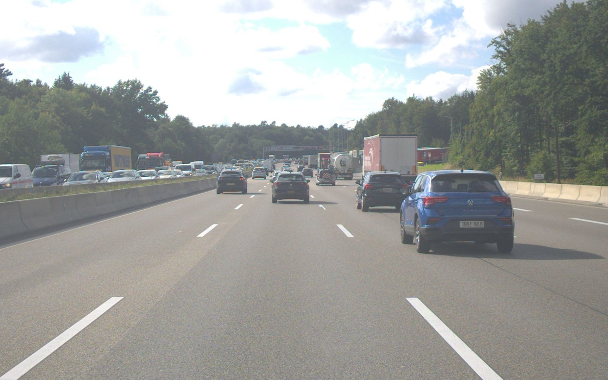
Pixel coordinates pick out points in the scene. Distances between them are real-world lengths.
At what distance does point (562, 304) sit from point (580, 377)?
174 inches

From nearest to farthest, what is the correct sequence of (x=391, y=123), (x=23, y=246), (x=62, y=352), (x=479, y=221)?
(x=62, y=352)
(x=479, y=221)
(x=23, y=246)
(x=391, y=123)

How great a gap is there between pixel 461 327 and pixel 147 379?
3.71 m

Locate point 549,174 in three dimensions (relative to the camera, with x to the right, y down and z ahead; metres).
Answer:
(14.07, -0.67, 61.63)

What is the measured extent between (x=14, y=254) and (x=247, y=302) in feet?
28.1

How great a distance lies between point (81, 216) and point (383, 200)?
38.8 ft

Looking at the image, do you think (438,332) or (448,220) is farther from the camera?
(448,220)

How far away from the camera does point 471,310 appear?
11.9 metres

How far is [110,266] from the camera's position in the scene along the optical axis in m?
17.3

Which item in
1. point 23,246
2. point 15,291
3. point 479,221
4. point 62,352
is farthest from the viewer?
point 23,246

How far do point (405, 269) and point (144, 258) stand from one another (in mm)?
4746

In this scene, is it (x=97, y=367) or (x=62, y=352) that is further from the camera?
(x=62, y=352)

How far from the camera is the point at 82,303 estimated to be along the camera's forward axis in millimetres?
12507

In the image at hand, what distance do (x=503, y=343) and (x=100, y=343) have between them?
3587 mm

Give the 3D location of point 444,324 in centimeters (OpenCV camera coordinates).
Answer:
(143, 138, 1092)

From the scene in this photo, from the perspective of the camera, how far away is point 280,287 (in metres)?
14.3

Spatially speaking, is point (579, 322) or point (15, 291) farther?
point (15, 291)

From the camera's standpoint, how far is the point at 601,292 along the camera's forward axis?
1378 centimetres

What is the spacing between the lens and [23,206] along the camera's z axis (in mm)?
25825

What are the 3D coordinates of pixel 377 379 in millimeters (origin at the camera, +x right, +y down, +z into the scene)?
(546, 1382, 7816)

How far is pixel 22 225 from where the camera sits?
25.3 metres

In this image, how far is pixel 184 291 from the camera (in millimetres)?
13812

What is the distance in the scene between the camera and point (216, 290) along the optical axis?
13.9 metres
